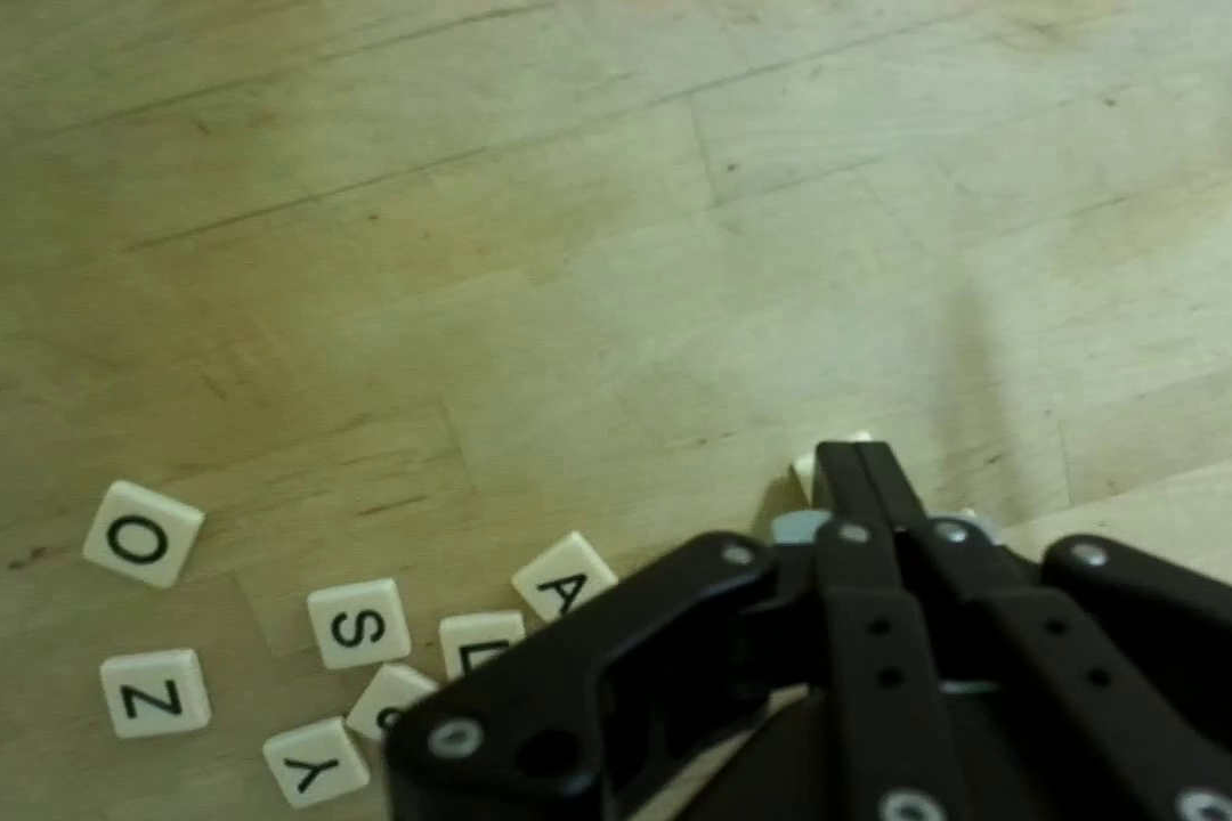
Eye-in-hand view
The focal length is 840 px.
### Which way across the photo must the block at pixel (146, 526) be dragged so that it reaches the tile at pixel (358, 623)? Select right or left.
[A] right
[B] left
[A]

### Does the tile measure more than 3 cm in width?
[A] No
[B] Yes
[A]

